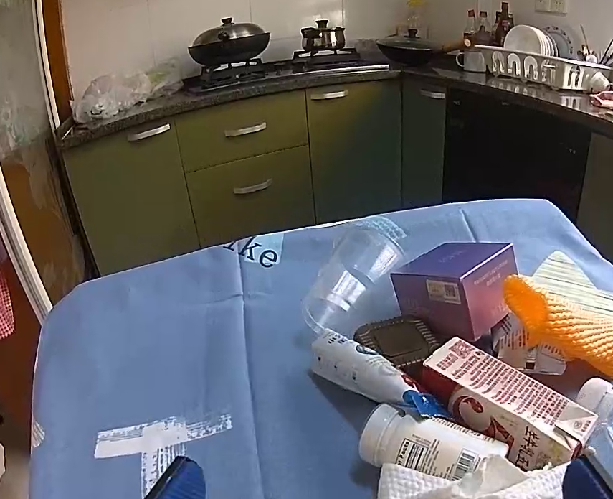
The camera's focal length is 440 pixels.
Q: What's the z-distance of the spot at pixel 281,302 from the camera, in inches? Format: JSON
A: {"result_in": 16.9}
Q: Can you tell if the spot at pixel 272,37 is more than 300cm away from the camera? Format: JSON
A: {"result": false}
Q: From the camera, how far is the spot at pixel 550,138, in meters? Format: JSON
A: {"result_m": 1.037}
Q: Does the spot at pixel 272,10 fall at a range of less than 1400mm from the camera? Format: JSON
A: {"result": false}
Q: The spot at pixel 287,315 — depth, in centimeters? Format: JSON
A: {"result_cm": 41.2}
